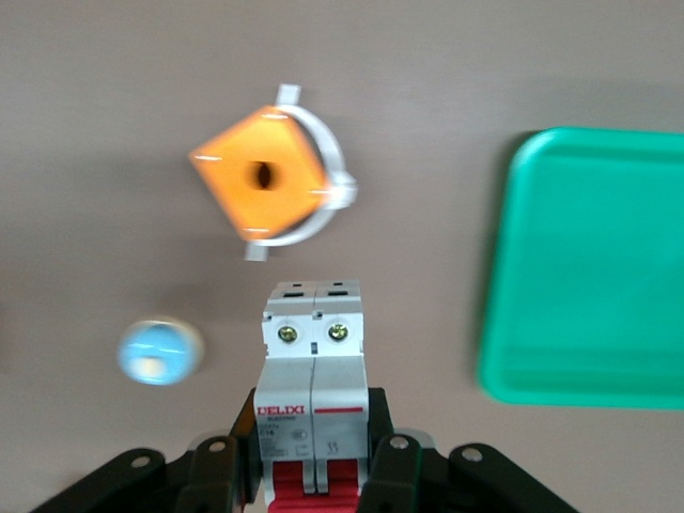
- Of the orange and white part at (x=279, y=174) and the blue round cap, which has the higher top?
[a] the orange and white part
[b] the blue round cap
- a
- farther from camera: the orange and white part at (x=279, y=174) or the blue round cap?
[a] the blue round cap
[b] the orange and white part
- a
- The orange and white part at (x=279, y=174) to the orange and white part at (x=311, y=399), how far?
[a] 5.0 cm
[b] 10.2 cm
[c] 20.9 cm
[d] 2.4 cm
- c
